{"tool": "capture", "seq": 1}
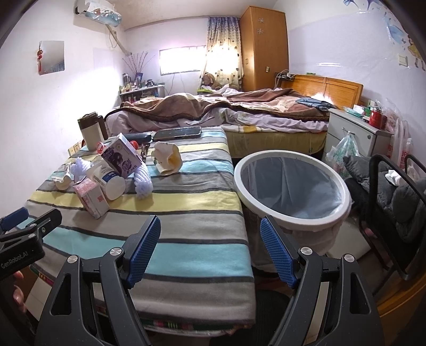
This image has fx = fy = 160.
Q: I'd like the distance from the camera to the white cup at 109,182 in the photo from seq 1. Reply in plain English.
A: It's 0.24 m away.
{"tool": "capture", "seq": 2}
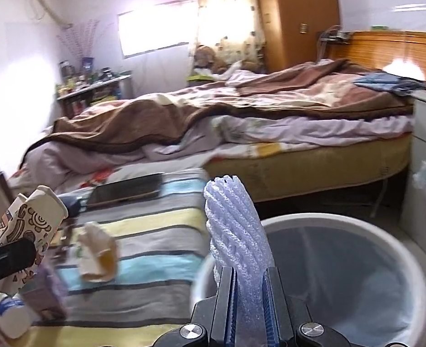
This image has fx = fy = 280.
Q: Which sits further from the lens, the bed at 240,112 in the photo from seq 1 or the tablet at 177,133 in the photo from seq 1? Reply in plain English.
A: That would be the bed.
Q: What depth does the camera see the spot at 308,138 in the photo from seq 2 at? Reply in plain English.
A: It's roughly 0.92 m from the lens.
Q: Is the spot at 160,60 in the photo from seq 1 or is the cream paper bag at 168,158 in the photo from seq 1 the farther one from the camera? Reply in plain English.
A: Farther: the spot at 160,60 in the photo from seq 1
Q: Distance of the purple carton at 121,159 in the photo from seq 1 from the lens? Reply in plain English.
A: Roughly 0.27 m.
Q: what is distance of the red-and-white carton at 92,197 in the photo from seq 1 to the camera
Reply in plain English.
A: It's about 0.21 m away.
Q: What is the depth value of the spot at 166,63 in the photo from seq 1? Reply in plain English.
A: About 2.41 m.
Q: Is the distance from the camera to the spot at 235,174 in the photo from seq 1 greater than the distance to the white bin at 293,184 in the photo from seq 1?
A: nope
